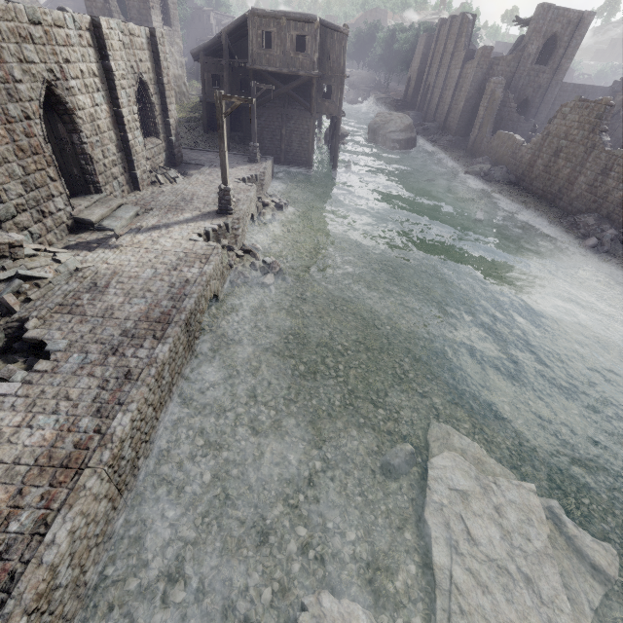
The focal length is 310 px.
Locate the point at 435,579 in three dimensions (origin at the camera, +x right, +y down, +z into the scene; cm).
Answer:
(254, 550, 638)

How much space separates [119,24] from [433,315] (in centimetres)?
1892

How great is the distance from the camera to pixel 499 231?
2259 cm

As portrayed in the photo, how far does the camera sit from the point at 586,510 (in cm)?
802

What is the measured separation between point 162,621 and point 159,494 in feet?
7.03

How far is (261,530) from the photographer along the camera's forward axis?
6.70m

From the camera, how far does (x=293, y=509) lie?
7.11 m

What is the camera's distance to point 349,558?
657 cm

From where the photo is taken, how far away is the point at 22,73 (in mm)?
9562

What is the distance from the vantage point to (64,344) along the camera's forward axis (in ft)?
25.2

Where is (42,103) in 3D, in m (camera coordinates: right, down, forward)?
(-8.95, -6.91, 10.36)

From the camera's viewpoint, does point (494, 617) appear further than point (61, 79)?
No

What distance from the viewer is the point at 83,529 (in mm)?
5098

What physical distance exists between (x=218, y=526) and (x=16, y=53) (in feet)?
46.9

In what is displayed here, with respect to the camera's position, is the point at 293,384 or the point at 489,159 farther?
the point at 489,159

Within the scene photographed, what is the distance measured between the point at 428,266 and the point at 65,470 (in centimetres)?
1714

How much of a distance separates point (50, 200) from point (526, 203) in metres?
31.3

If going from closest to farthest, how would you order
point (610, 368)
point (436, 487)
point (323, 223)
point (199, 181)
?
point (436, 487), point (610, 368), point (199, 181), point (323, 223)

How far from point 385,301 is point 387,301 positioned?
0.32 ft

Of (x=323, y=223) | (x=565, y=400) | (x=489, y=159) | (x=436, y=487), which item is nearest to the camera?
(x=436, y=487)

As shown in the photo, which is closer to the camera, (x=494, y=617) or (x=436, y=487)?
(x=494, y=617)

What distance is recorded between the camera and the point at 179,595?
5688 millimetres

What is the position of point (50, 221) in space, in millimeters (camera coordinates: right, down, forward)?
(-9295, -3202, 11078)
